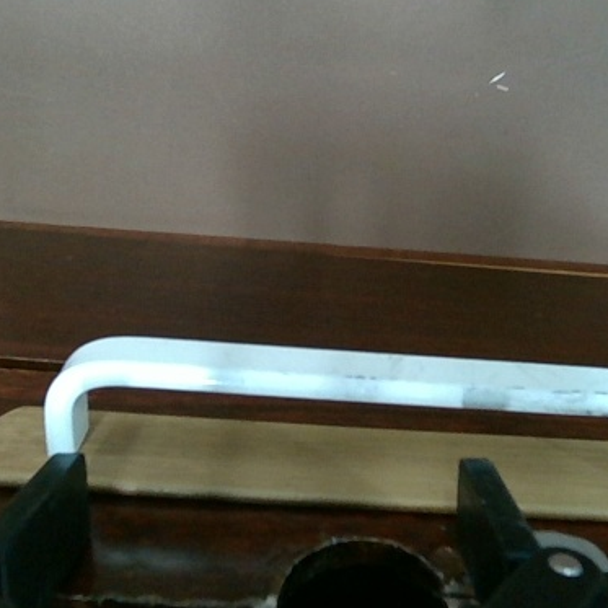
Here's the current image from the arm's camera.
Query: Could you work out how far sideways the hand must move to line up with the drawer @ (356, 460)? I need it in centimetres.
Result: Around 2.2 centimetres to the right.
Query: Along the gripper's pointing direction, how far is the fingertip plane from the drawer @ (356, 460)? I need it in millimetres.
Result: That'd be 5 millimetres.
